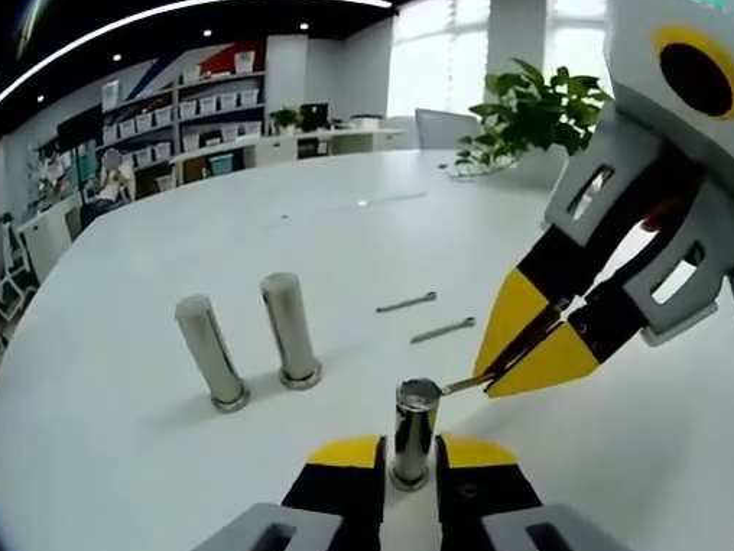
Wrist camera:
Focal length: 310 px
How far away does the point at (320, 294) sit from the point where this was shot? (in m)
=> 0.252 m.
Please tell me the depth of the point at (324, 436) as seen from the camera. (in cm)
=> 13.8 cm.
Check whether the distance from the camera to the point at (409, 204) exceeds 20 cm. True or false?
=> True.
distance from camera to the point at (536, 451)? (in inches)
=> 4.7 in.
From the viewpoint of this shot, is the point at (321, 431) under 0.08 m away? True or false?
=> False.
